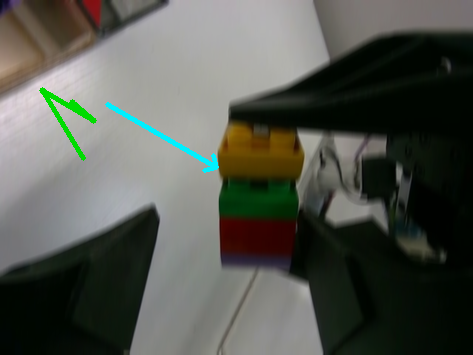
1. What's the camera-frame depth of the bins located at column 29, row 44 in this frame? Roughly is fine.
8 in.
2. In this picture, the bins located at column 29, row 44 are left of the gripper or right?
Left.
